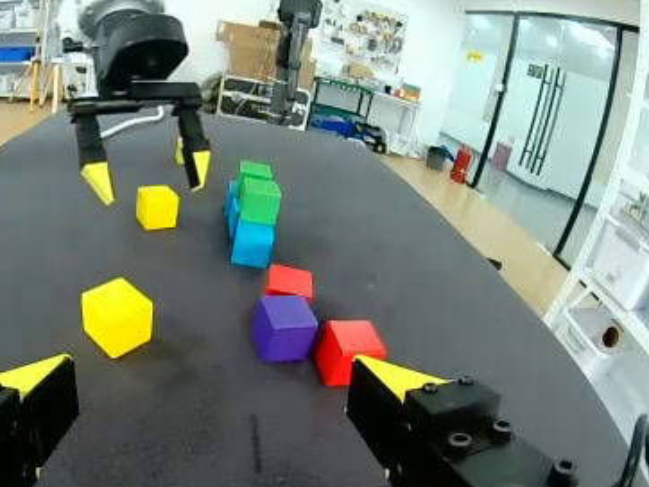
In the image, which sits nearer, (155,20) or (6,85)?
(155,20)

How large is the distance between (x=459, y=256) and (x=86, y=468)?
44.7 cm

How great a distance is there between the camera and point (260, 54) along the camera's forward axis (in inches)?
155.52

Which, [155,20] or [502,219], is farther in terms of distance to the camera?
[502,219]

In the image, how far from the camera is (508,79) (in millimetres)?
4004

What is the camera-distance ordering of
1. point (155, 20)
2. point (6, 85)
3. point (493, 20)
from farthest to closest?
point (493, 20)
point (6, 85)
point (155, 20)

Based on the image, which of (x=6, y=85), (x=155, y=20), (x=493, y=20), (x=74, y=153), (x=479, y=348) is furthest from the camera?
(x=493, y=20)

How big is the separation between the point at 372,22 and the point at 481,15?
1.625 m

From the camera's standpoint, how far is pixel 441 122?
17.040 ft

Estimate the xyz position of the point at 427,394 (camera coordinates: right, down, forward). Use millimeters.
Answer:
(24, 32, 76)

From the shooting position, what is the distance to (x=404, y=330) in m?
0.298

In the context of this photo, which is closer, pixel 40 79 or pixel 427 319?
pixel 427 319

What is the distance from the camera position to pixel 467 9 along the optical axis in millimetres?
4433

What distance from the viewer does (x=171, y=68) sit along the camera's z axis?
30.3cm

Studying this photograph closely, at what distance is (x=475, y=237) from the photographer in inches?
120.85

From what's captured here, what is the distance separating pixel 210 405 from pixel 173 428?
26 millimetres

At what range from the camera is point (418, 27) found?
4460 mm

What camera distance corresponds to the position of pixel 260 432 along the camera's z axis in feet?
0.587

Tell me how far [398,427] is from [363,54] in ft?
16.714

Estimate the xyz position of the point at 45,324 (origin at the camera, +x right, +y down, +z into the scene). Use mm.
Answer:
(-165, 53, 181)

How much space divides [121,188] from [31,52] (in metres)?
4.681

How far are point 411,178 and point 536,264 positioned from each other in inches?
67.94

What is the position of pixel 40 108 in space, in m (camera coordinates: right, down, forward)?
(-3.022, -1.517, 3.089)
